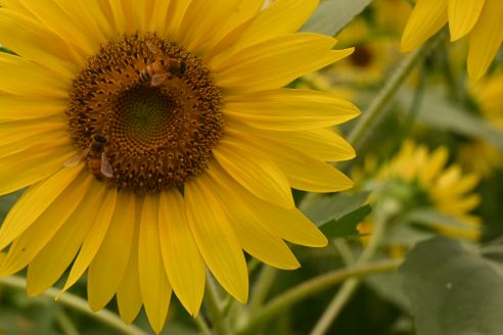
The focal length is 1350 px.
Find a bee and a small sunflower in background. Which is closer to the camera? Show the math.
Bee: at (94, 158), depth ~ 41.2 cm
Small sunflower in background: at (422, 194), depth ~ 58.0 cm
Compare the depths: 41.2 < 58.0
Closer: bee
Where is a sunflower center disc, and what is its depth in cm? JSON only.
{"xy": [146, 112], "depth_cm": 43.2}
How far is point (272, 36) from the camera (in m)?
0.382
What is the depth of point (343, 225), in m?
0.384
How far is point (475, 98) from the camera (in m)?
0.739
